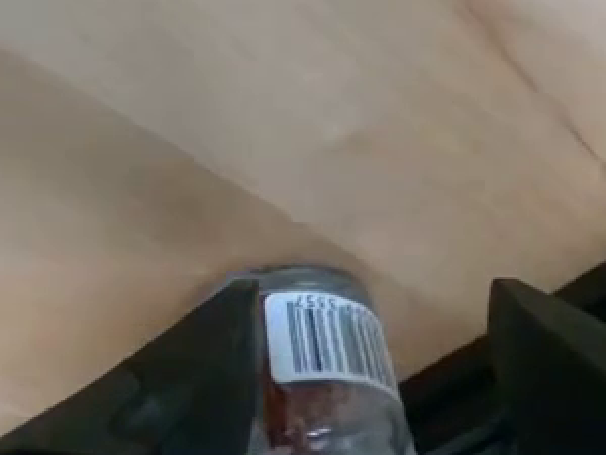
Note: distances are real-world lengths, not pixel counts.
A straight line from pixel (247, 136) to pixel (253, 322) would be 31 mm long.
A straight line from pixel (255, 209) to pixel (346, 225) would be 19 mm long.
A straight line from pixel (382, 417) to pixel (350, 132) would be 50 mm long.
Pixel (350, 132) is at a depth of 109 mm.
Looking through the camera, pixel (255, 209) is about 119 mm away.
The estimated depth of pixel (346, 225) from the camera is 126 mm.
